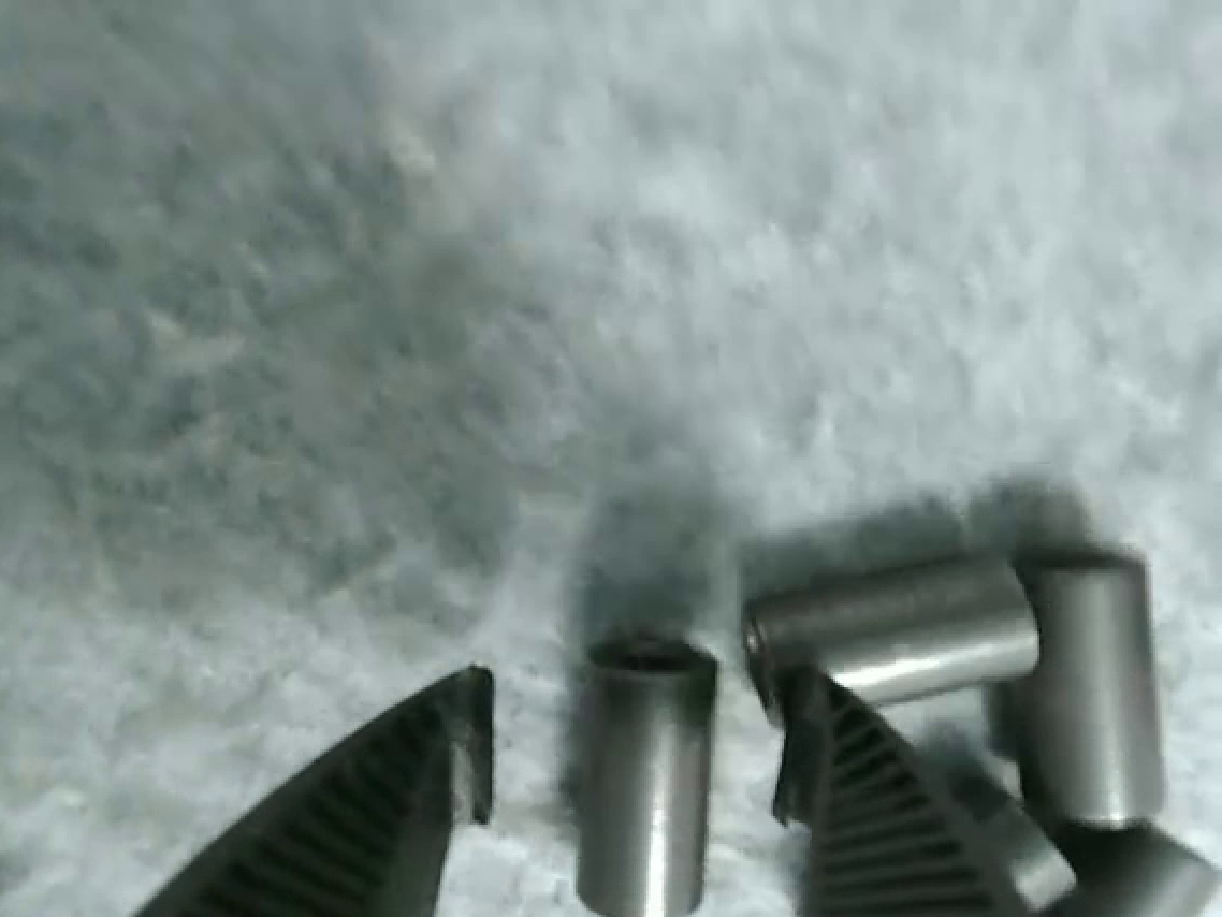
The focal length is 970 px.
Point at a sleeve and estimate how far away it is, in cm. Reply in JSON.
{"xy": [643, 784], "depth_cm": 10.8}
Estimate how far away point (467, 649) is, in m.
0.118
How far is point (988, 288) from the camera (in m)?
0.112
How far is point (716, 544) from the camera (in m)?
0.117
